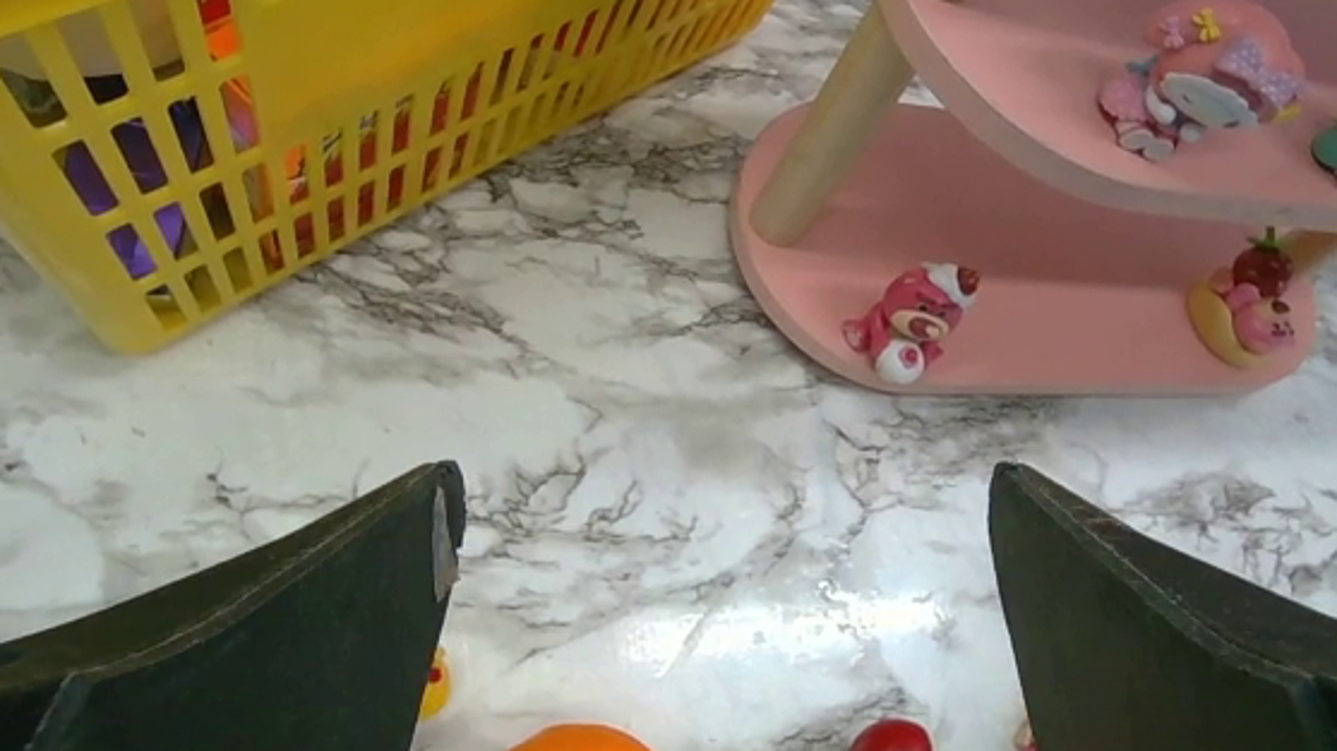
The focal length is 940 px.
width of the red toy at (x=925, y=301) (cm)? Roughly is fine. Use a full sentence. Side to side, the width of the red toy at (x=925, y=301) is about 3cm.
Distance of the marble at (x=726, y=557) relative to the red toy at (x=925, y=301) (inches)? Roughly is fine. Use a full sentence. The red toy at (x=925, y=301) and the marble at (x=726, y=557) sit about 6in from each other.
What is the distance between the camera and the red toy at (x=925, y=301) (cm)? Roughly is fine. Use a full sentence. The camera is separated from the red toy at (x=925, y=301) by 42cm.
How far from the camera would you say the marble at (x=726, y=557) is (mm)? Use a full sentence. From the lens, the marble at (x=726, y=557) is about 426mm away.
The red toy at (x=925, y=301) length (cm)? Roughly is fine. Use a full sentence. Taking its longest dimension, the red toy at (x=925, y=301) measures about 6cm.
